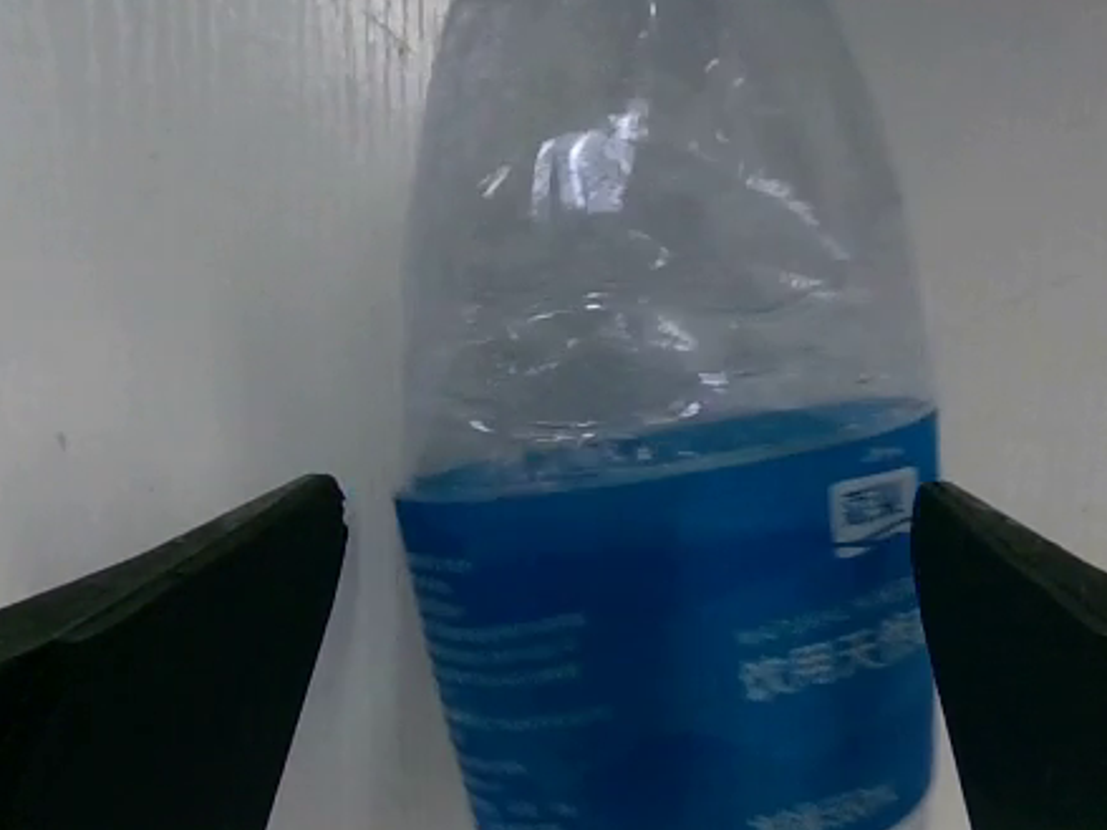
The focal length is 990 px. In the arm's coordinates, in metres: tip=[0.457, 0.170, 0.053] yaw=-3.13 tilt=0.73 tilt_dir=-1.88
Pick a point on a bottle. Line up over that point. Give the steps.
Bottle: at (664, 533)
Going straight down, the gripper lands at: (621, 500)
Offset right in the image ~ 0.004 m
Offset up in the image ~ -0.002 m
Image right, in the arm's axes = (cos(yaw), sin(yaw)) = (cos(-3.13), sin(-3.13)) = (-1.000, -0.012)
Image up, in the arm's axes = (-sin(yaw), cos(yaw)) = (0.012, -1.000)
Move = offset right * image right + offset up * image up = 0.004 * (-1.000, -0.012) + (-0.002) * (0.012, -1.000) = (-0.004, 0.002) m
Target = tip + move = (0.457, 0.170) + (-0.004, 0.002) = (0.453, 0.172) m
Length of the move = sqrt((-0.004)**2 + 0.002**2) = 0.004 m
Lined up before moving (within 0.02 m)? 0.004 < 0.02, so yes
